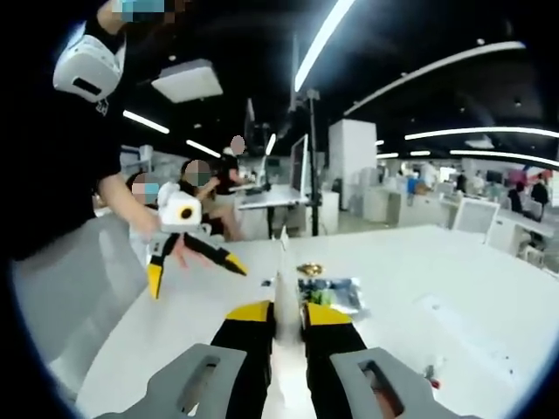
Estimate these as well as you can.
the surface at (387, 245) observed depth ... 0.57 m
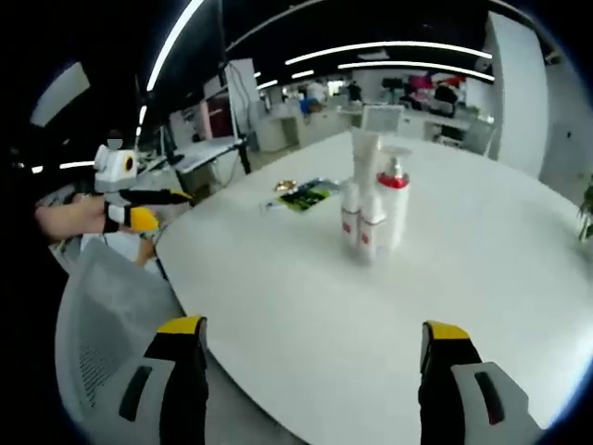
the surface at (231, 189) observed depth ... 0.63 m
